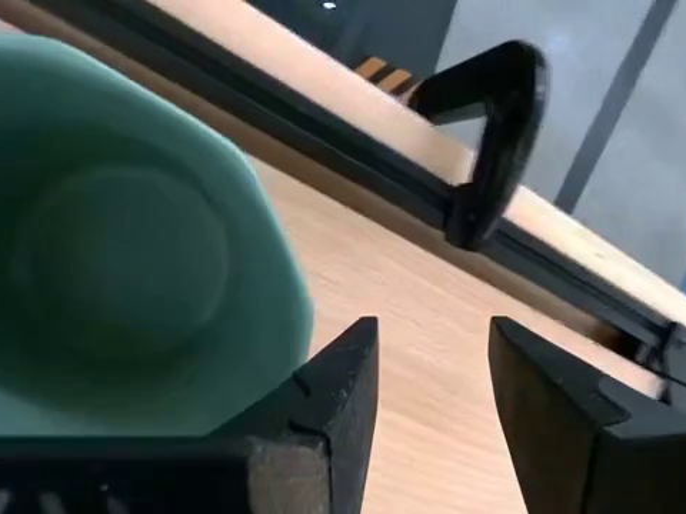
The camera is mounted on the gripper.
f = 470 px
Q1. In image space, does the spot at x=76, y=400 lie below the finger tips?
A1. yes

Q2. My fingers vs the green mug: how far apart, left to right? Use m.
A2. left: 0.100 metres

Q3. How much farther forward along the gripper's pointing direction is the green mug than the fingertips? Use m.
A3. 0.041 metres

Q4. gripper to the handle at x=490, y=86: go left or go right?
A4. right

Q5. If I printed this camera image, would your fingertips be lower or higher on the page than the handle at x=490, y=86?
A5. lower

